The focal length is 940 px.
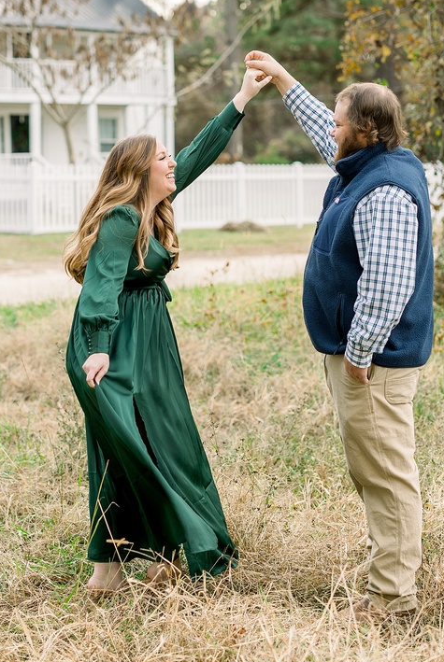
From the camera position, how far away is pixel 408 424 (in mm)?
3249

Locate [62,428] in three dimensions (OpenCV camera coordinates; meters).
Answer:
(-0.90, 0.54, 5.34)

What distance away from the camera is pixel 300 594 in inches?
139

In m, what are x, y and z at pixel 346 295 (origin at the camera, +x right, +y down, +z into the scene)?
(0.42, -0.12, 3.18)

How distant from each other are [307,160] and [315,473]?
28373 millimetres

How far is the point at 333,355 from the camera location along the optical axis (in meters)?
3.27

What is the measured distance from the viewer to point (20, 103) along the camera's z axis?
28255 mm

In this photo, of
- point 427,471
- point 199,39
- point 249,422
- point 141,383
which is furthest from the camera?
point 199,39

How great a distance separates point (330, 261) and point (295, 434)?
1997 mm

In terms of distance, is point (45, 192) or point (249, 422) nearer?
point (249, 422)

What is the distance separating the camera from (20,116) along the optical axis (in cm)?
2932

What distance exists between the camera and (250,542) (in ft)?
12.6

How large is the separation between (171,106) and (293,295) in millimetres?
21315

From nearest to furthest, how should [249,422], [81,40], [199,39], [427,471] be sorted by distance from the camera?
[427,471]
[249,422]
[81,40]
[199,39]

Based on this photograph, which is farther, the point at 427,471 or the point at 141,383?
the point at 427,471

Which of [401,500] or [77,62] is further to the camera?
[77,62]

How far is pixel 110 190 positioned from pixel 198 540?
4.36ft

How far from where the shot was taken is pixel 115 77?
2006cm

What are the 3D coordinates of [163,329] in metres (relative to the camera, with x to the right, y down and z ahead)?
(-0.23, -0.01, 3.64)

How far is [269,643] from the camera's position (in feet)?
9.43

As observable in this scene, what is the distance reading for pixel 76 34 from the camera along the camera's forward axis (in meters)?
27.7

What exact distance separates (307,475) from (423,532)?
2.87ft

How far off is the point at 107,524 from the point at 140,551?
0.24 metres
